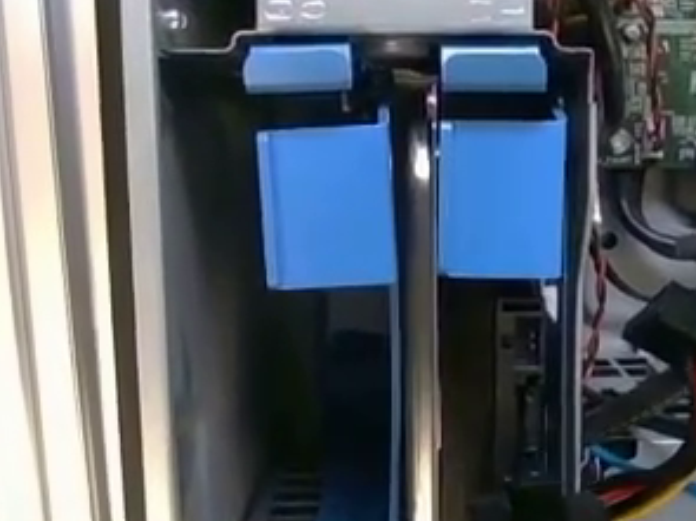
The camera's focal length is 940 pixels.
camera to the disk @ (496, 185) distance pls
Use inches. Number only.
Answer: 6.0
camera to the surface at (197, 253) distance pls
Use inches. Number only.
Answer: 7.0
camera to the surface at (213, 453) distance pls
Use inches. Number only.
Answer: 7.9
